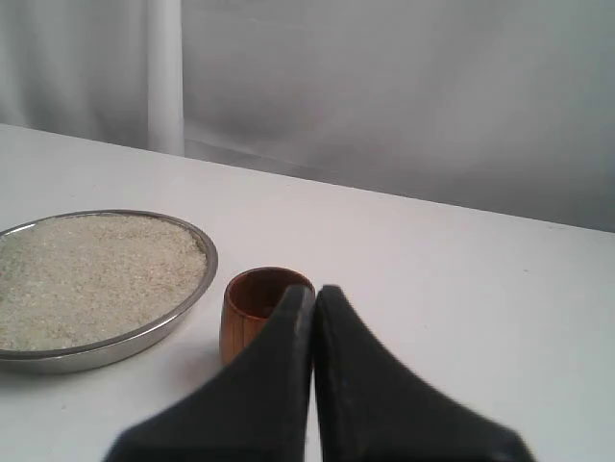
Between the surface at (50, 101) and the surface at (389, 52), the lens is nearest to the surface at (389, 52).
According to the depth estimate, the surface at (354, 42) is 30.0 inches from the camera.
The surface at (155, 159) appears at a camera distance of 30.8 inches.
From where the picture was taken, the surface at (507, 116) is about 28.7 inches away.
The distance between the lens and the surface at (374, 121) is 31.6 inches.
